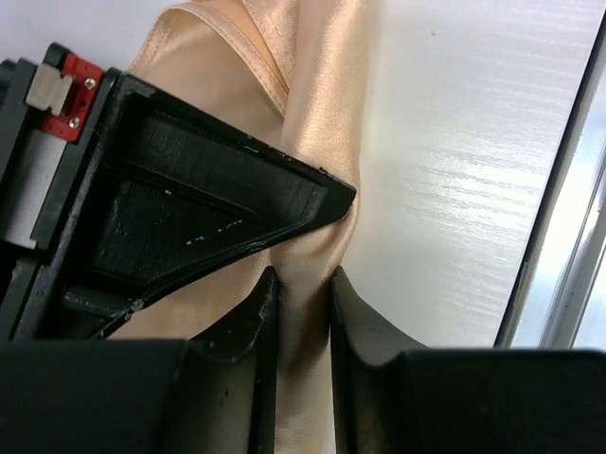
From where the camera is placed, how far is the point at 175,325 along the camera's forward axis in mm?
173

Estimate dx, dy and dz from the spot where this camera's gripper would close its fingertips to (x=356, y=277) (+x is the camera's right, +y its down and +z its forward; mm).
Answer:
(21, 1, 2)

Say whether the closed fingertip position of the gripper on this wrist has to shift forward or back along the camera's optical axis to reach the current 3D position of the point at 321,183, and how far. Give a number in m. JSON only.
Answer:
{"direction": "back", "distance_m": 0.028}

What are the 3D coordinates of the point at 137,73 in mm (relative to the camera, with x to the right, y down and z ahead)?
(-82, -75, 177)

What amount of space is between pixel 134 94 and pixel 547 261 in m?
0.141

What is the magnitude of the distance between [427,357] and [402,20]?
0.149 meters

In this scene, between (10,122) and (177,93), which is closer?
(10,122)

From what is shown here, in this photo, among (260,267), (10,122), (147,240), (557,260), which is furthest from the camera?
(260,267)

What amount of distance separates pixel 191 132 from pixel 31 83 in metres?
0.037

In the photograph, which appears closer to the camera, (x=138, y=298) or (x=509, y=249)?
(x=138, y=298)

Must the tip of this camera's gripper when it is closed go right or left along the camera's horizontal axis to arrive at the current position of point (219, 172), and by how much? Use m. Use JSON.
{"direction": "left", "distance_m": 0.025}

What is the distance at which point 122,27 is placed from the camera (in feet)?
0.622

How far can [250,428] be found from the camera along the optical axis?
7.6cm

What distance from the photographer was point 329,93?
0.452ft

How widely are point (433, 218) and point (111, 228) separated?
11.1 cm

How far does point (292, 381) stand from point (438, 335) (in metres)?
0.058

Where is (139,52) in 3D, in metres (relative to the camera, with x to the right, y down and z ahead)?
(-0.080, -0.084, 0.175)

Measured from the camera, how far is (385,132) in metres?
0.149

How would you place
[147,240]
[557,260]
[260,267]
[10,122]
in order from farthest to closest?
[260,267] > [557,260] > [147,240] > [10,122]

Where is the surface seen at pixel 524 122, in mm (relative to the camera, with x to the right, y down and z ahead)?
(79, -39, 135)

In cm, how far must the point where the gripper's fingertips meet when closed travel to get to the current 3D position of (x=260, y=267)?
2.2

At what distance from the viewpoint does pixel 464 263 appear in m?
0.139

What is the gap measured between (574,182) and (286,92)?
0.377 feet

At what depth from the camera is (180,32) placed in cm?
16.9

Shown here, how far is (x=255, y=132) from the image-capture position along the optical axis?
6.43 inches

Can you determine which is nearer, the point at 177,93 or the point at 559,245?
the point at 559,245

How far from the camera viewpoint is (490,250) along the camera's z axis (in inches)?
5.38
